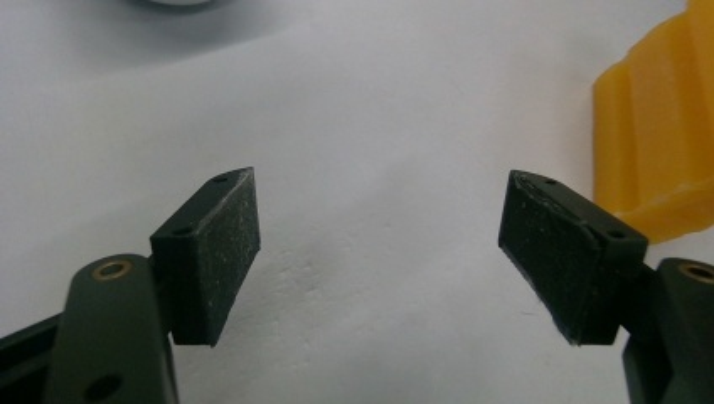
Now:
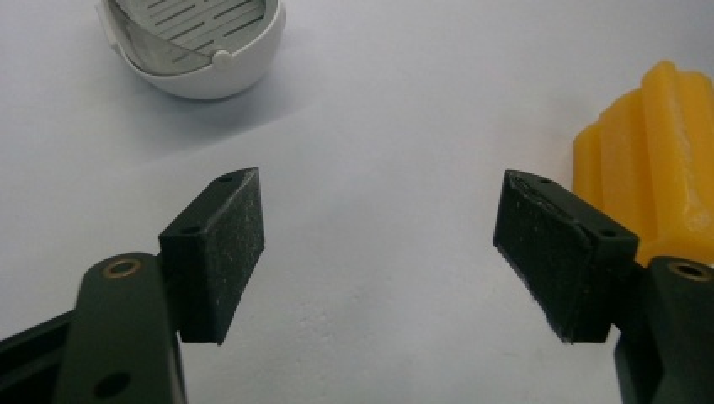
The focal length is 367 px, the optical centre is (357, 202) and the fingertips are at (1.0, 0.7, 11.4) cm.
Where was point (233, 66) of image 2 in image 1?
out of view
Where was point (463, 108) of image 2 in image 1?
[471, 42]
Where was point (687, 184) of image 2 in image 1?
out of view
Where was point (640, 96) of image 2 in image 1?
[686, 20]
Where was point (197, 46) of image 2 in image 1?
out of view
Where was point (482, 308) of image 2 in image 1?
[497, 262]
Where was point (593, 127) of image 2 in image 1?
[620, 65]
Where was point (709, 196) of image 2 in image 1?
out of view
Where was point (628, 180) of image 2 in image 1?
[673, 114]
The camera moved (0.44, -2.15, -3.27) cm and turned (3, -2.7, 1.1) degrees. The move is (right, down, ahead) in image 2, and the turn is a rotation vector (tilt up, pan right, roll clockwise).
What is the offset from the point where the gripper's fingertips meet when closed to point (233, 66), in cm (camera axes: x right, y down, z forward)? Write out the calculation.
In image 1: out of view, so can't triangulate
Estimated depth ≈ 18.3 cm
Right of the camera = (x - centre x) × depth / focal length = (233 - 357) × 18.3 / 367 = -6.2 cm
Down from the camera = (y - centre y) × depth / focal length = (66 - 202) × 18.3 / 367 = -6.8 cm
From the fingertips = (right, down, depth) - fingertips = (-6.2, -6.8, 18.3) - (1.0, 0.7, 11.4) = (-7.2, -7.5, 6.9) cm
If I closed now, would that point be between the fingertips? no
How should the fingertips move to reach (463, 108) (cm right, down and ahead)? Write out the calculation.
In image 1: (471, 42)
Lens distortion: small
Corrected for the turn = (471, 42) rotated by (-3, 2.7, -1.1) degrees = (485, 60)
Shift in y = 60 - 108 = -48 px
Pixels from centre = 60 - 202 = -142 px
Depth = (focal length × move down - pixels from centre × move ahead) / shift = (367 × (-2.15) - (-142) × (-3.27)) / (-48) = (-789.05 - 464.34) / (-48) = -1253.39 / (-48) = 26.1 cm
Right of the camera = (x - centre x) × depth / focal length = (463 - 357) × 26.1 / 367 = 7.5 cm
Down from the camera = (y - centre y) × depth / focal length = (108 - 202) × 26.1 / 367 = -6.7 cm
From the fingertips = (right, down, depth) - fingertips = (7.5, -6.7, 26.1) - (1.0, 0.7, 11.4) = (6.5, -7.4, 14.7) cm
If I closed now, would that point be between the fingertips? no
